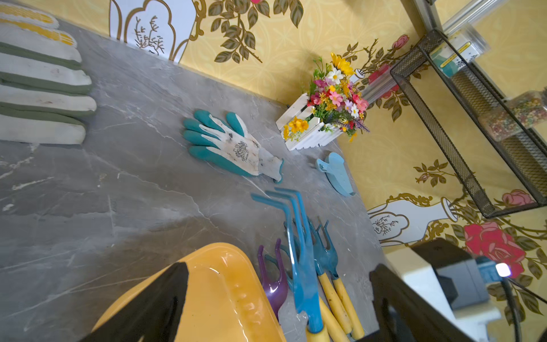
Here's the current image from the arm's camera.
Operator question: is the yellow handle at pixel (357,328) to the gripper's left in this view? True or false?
false
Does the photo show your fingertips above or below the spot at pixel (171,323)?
above
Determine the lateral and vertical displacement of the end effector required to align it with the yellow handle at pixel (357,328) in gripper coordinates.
16.1 cm right, 34.3 cm down
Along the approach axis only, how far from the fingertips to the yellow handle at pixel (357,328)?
13.4 cm
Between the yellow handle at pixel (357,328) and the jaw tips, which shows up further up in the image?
the jaw tips
